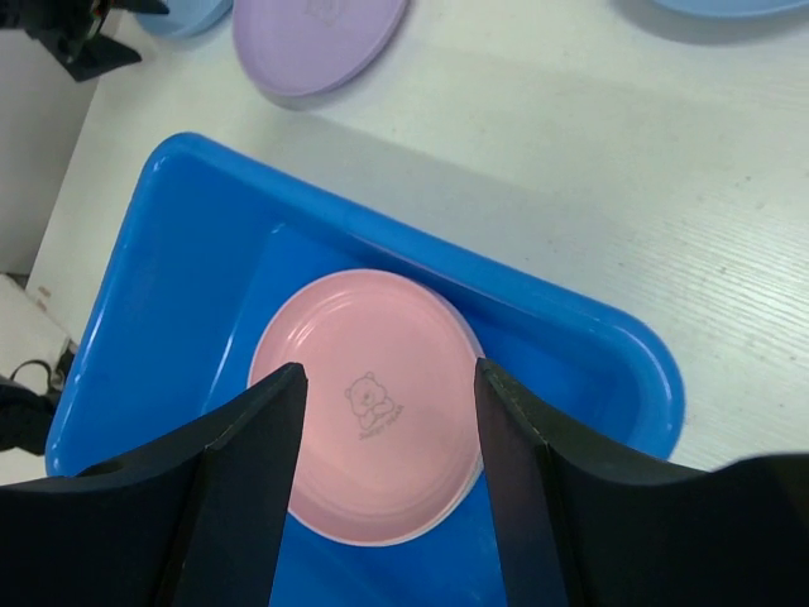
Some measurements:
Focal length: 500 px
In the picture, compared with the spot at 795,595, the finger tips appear higher.
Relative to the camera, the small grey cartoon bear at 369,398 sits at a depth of 38.6 cm.
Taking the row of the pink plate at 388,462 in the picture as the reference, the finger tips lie above it.
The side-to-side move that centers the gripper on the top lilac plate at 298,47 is 9.6 cm to the left.
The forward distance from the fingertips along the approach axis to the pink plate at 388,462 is 7.0 cm.
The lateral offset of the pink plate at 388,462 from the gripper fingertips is 0.8 cm to the left.
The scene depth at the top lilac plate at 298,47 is 47.6 cm.
